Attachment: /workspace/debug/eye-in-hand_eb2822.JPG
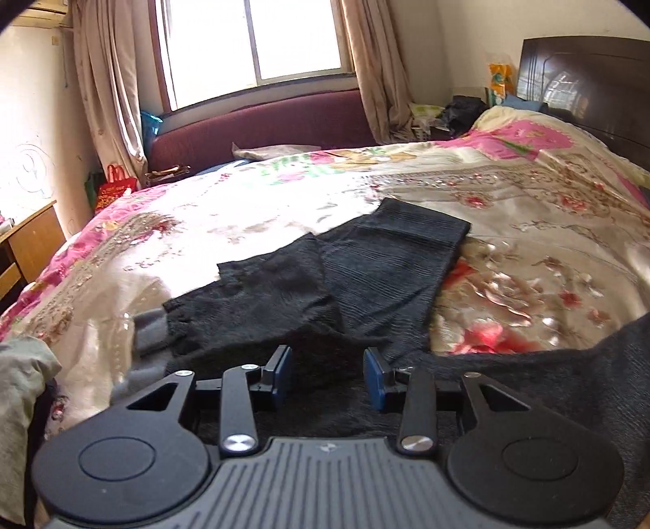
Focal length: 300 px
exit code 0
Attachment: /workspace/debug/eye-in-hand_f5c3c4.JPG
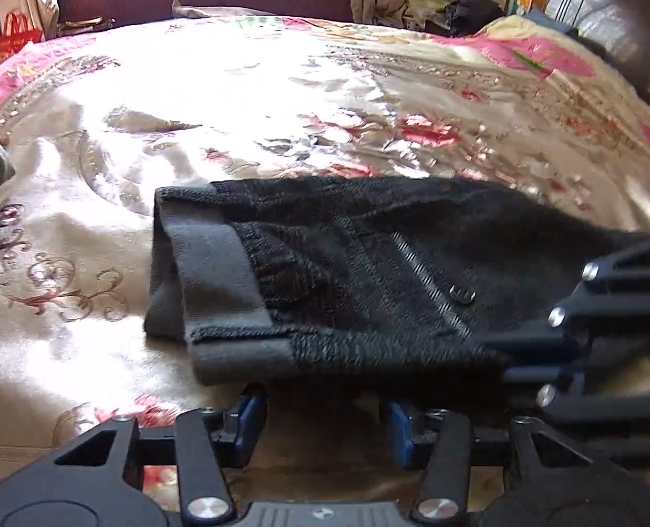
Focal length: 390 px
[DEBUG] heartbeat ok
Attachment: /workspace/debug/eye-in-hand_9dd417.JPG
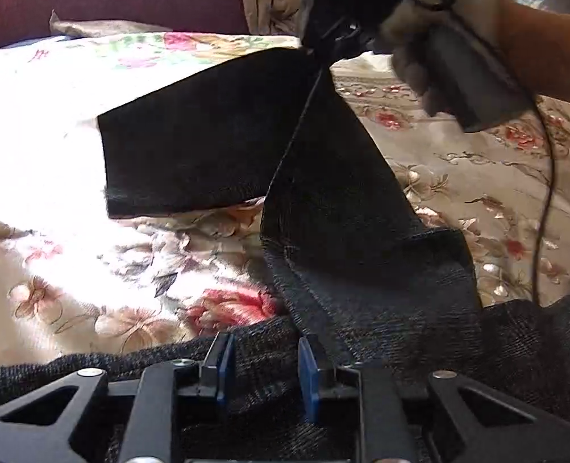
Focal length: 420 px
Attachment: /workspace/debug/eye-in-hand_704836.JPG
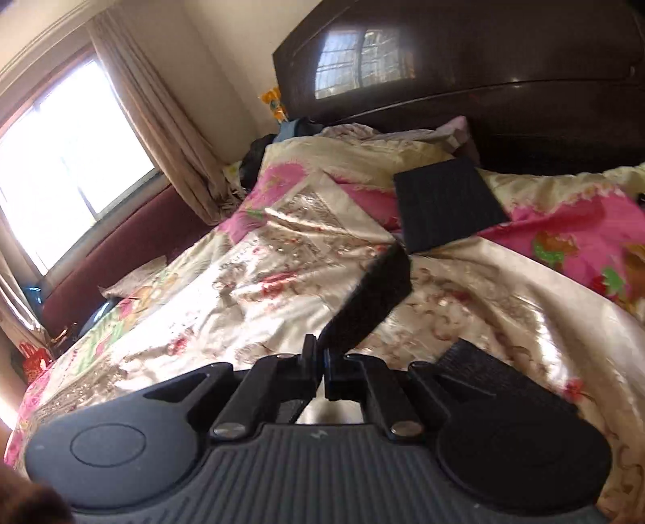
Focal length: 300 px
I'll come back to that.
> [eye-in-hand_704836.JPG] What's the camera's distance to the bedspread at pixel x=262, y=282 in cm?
About 62.6 centimeters from the camera.
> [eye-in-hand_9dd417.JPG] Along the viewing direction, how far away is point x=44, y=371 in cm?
16.9 centimeters, roughly.
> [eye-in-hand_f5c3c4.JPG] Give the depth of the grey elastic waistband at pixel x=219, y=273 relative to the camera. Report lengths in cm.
It's about 19.5 centimeters away.
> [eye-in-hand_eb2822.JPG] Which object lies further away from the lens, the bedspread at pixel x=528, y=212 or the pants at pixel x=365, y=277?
Probably the bedspread.
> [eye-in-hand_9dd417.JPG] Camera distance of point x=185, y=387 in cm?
The camera is 9.7 centimeters from point x=185, y=387.
